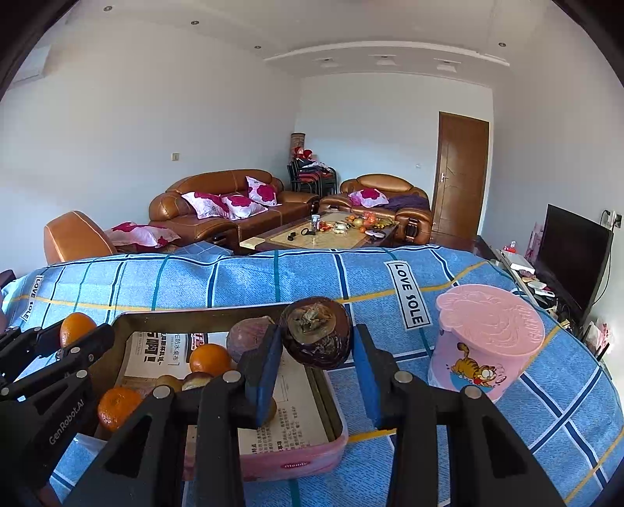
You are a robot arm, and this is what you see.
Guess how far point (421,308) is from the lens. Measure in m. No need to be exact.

roughly 0.3 metres

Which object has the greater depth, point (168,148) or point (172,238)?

point (168,148)

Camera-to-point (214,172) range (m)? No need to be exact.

roughly 2.7 metres

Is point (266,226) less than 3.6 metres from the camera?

yes

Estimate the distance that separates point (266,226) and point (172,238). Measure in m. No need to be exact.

roughly 1.1 metres

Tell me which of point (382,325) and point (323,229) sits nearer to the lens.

point (382,325)

